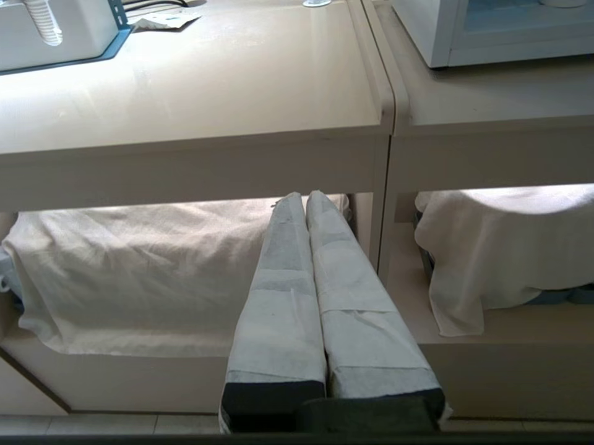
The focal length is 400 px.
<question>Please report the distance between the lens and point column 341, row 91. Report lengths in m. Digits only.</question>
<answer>0.51</answer>
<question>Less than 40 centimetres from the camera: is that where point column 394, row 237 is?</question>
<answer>no</answer>
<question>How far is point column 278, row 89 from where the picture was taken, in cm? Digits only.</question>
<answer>53</answer>
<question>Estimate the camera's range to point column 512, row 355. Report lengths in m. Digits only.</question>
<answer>0.81</answer>
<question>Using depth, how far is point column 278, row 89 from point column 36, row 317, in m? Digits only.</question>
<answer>0.74</answer>
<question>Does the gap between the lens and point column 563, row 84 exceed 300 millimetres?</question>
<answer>yes</answer>
